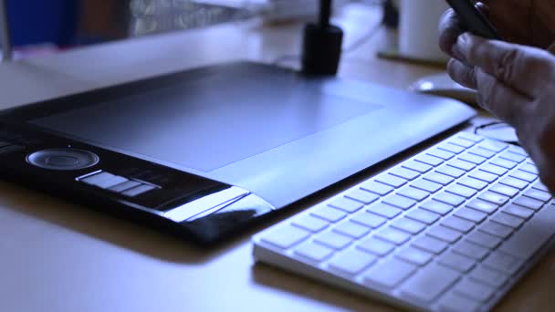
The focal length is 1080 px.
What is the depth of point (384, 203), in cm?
60.2
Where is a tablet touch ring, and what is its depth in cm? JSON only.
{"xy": [63, 159], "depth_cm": 64.1}
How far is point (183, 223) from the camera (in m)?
0.574
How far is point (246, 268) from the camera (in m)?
0.559
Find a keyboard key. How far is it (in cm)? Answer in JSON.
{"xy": [429, 283], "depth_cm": 52.3}
